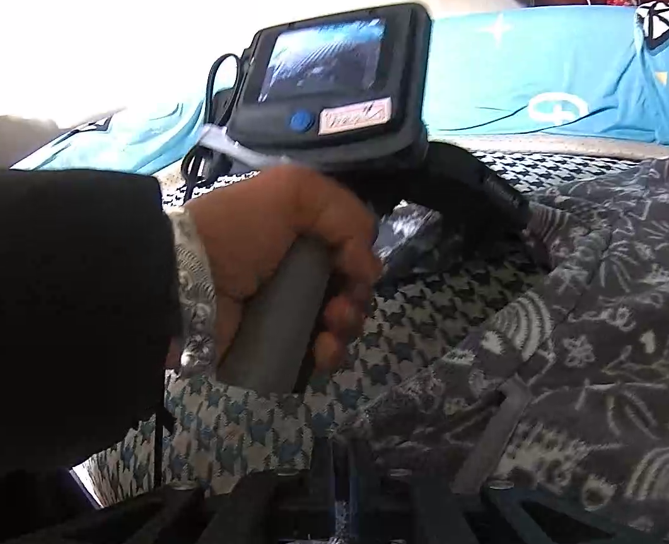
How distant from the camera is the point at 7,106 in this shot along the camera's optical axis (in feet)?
2.837

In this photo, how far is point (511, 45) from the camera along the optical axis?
1.637 feet

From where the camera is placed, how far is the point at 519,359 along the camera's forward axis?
189 millimetres

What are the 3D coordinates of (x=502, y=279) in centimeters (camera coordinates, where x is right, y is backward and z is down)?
(11.1, -29.7, 0.3)

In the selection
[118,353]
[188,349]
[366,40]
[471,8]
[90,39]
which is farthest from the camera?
[471,8]

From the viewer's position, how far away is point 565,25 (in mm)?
443

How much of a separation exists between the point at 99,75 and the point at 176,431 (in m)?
1.042

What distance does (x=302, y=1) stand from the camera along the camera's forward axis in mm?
1191

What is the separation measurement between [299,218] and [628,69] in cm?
45.0

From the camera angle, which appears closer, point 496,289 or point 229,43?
point 496,289

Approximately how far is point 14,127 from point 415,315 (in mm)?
1038

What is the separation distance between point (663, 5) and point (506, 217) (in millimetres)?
400

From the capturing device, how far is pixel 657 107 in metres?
0.388

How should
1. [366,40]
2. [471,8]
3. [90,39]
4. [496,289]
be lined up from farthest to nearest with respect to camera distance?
[471,8], [90,39], [496,289], [366,40]

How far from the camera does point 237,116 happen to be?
0.669 feet

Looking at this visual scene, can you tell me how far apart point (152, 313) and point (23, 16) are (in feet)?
3.840

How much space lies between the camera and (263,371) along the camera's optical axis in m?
0.167

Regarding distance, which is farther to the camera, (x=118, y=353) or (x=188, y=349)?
(x=188, y=349)

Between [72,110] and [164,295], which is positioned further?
[72,110]

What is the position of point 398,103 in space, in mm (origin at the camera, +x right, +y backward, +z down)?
(25, -175, -67)

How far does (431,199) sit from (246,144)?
102mm

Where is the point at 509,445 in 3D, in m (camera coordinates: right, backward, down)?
(0.065, -0.155, 0.062)

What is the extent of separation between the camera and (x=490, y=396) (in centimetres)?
17.8
